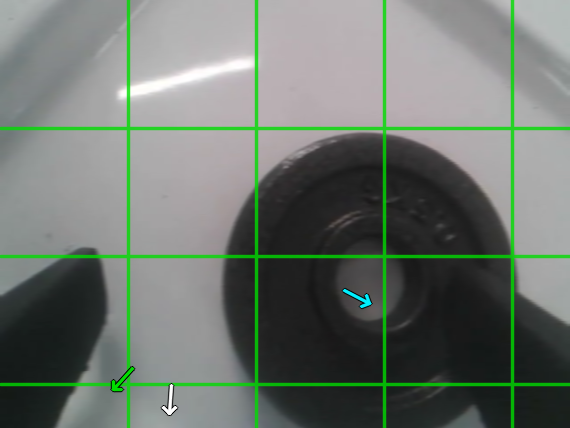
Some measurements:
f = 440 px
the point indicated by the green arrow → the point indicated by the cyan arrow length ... 75 mm
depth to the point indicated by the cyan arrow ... 130 mm
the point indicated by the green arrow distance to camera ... 120 mm
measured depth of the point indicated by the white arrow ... 120 mm
